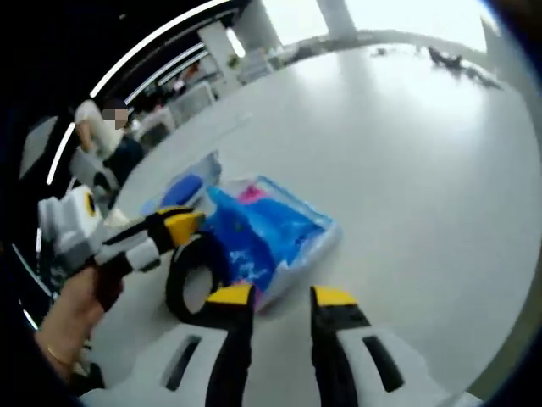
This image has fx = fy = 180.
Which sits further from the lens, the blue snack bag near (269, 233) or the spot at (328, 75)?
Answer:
The spot at (328, 75) is the farther one.
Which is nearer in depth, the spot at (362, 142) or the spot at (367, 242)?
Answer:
The spot at (367, 242) is nearer the lens.
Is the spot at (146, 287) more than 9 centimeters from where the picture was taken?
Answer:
yes
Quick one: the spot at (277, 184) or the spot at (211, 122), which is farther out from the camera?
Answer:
My answer is the spot at (211, 122).
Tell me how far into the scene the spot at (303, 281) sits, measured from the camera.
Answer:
13.6 centimeters or so.
